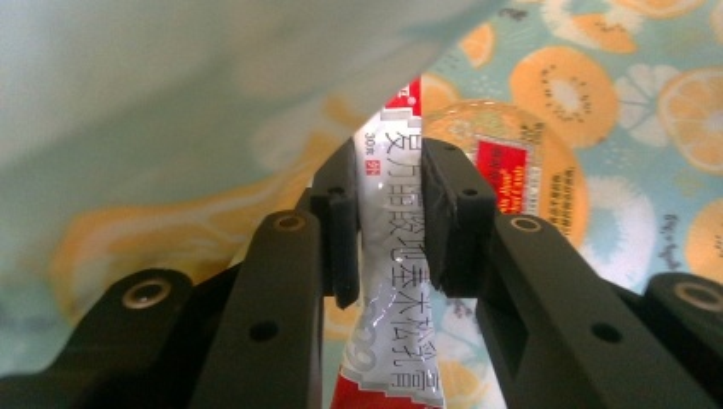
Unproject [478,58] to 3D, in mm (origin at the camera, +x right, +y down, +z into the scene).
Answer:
(52, -65, 164)

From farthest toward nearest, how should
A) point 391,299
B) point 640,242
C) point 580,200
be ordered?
point 640,242 → point 580,200 → point 391,299

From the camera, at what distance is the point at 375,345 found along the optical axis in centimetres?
9.1

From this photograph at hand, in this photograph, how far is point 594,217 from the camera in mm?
149

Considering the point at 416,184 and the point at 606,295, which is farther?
the point at 416,184

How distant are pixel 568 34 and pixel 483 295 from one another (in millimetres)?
147

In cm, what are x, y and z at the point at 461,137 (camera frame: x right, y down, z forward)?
(3.5, -2.4, 13.1)

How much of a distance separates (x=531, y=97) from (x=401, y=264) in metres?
0.112

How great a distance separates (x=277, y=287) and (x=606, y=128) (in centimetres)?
16.2

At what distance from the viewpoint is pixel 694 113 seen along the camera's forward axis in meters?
0.161

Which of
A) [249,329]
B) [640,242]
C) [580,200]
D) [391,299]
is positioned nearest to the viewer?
[249,329]

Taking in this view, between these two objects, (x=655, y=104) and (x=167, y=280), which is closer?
(x=167, y=280)

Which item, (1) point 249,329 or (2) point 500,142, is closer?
(1) point 249,329

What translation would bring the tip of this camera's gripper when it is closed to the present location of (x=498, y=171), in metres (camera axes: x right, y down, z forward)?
(0.043, -0.007, 0.020)

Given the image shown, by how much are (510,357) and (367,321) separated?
1.35 inches

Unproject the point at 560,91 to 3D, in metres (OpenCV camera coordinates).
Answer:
(0.088, -0.050, 0.163)

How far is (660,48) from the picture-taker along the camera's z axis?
0.549ft

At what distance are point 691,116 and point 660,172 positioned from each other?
3.2 cm

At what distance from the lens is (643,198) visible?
0.151m

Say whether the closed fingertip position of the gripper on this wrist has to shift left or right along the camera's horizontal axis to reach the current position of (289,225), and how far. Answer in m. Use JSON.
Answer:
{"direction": "left", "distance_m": 0.021}

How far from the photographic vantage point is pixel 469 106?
13.4cm

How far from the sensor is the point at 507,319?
77mm

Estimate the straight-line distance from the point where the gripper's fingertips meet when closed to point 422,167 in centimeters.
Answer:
1.7

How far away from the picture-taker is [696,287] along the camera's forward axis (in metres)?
0.066

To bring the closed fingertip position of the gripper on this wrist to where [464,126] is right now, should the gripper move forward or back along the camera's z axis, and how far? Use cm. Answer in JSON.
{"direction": "forward", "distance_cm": 2.4}

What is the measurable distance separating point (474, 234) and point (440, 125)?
6.1cm

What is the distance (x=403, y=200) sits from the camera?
92 mm
